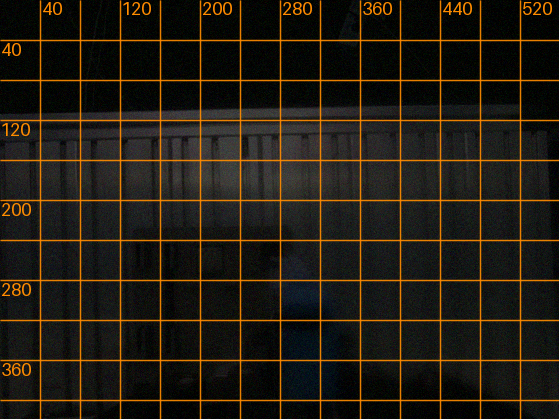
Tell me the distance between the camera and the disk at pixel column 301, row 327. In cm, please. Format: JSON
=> {"result_cm": 12.8}
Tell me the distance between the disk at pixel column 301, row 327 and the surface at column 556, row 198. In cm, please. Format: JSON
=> {"result_cm": 126.5}
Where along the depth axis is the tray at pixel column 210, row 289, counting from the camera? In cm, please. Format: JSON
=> {"result_cm": 44.8}
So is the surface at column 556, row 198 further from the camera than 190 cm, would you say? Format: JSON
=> {"result": false}
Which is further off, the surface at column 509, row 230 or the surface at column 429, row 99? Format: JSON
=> {"result": "surface at column 429, row 99"}
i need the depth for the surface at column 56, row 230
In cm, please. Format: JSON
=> {"result_cm": 45.1}
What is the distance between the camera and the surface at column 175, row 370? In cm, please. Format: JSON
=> {"result_cm": 44.6}
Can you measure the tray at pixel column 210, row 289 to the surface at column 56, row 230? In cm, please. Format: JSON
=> {"result_cm": 21.8}
